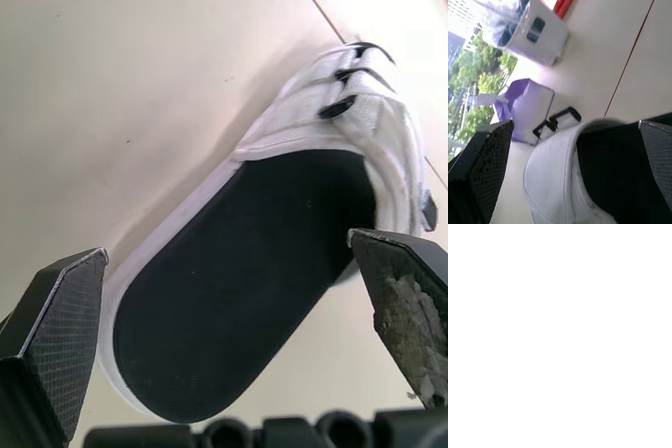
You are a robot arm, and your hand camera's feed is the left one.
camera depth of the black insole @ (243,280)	0.156 m
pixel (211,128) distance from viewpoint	0.173 m
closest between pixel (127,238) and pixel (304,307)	pixel (127,238)
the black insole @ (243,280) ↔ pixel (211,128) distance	0.072 m
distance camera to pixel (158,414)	0.145 m
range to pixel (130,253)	0.148 m
